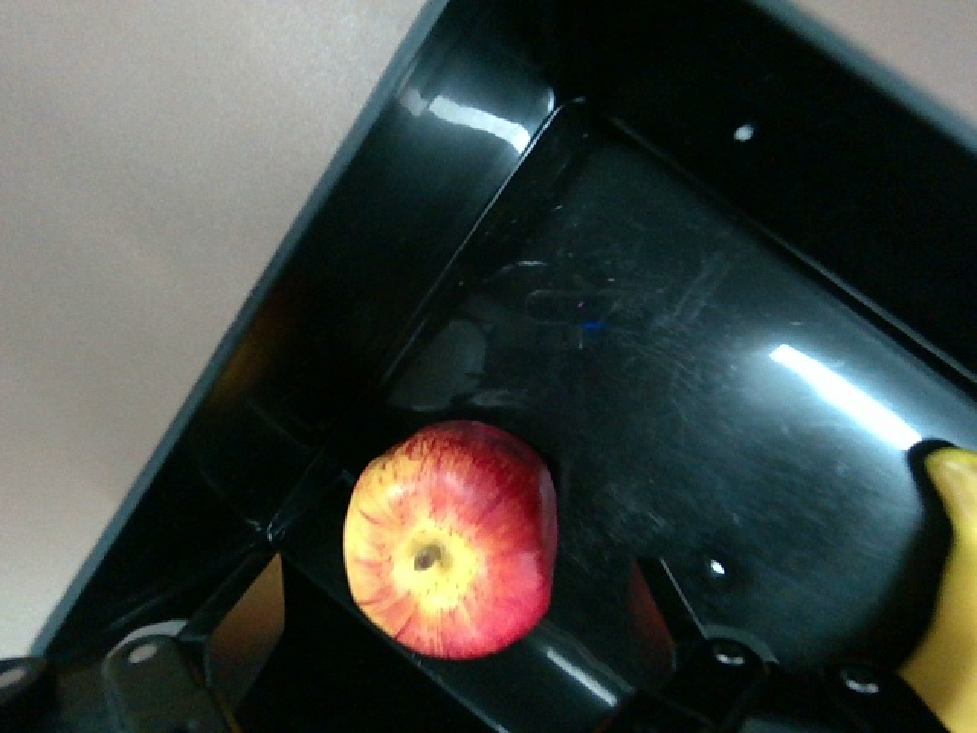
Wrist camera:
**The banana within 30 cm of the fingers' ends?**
yes

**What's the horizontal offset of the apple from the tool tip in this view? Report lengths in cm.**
0.2 cm to the left

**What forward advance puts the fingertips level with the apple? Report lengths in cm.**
~0.5 cm

